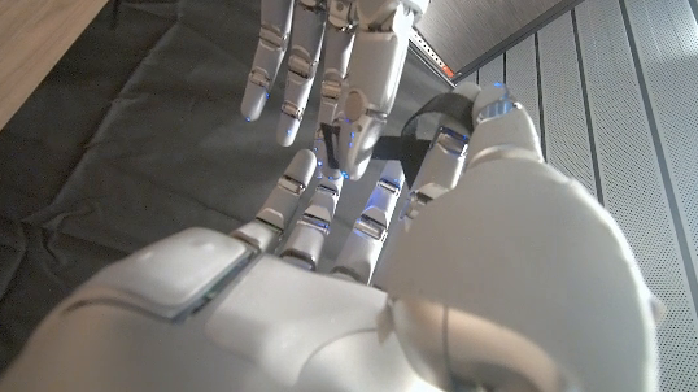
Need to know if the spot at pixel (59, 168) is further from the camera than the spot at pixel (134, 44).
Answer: No.
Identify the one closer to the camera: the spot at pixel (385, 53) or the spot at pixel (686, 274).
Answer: The spot at pixel (385, 53).
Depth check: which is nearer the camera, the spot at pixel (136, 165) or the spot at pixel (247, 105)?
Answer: The spot at pixel (247, 105).
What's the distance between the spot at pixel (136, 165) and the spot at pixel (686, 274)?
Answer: About 1422 millimetres.
